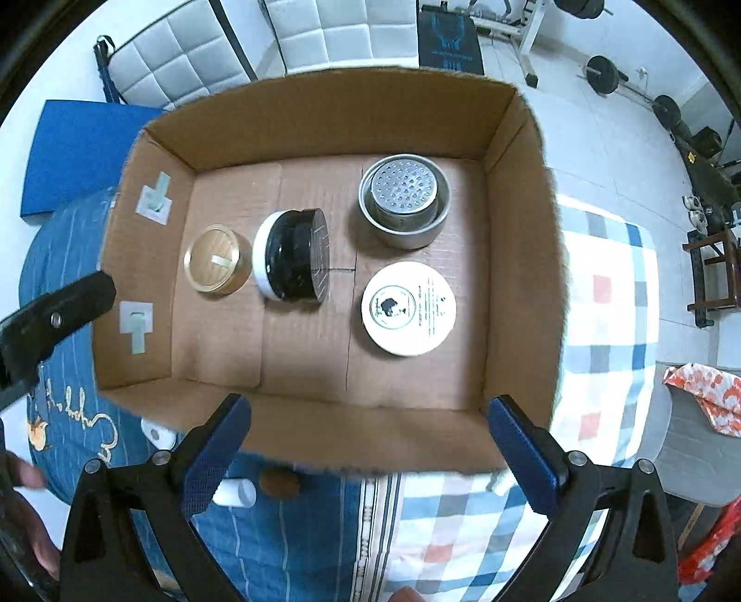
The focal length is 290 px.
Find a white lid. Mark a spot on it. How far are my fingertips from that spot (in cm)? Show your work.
Where the fingertips would meet: at (370, 394), depth ~ 12.9 cm
White lid: at (407, 310), depth ~ 20.5 cm
Ahead = object depth - fingertip depth = 20.5 - 12.9 = 7.6 cm
Right of the fingertips ~ 2.8 cm
Down from the fingertips ~ -4.0 cm
Distance = sqrt(ahead**2 + right**2 + down**2) = sqrt(7.6**2 + 2.8**2 + (-4.0)**2) = 9.0 cm
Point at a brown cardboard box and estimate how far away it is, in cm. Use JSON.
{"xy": [245, 153], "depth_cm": 24.3}
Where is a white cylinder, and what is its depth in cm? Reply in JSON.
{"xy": [235, 492], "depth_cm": 23.7}
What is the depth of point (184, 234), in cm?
26.8
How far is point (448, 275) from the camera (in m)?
0.24
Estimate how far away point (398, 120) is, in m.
0.20
